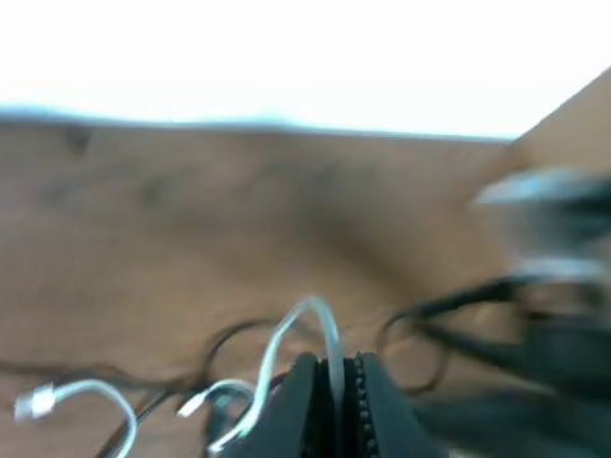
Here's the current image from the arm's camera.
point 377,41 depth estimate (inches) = 20.0
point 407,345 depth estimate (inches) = 21.3
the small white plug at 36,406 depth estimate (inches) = 14.0
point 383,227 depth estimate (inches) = 24.7
